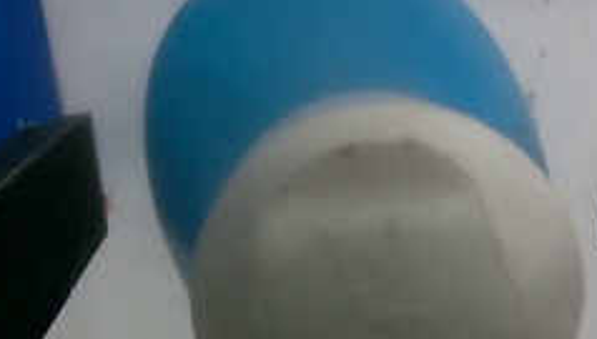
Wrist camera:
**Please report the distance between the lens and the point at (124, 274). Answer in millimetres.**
~248 mm

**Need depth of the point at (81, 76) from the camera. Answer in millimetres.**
~227 mm

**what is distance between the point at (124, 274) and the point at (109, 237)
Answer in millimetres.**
~18 mm

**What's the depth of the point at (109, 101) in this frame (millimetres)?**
~229 mm

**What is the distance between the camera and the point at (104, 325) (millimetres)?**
~254 mm

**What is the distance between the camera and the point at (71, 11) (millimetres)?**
~220 mm

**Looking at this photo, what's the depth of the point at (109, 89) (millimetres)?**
~228 mm

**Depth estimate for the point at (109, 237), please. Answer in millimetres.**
~244 mm

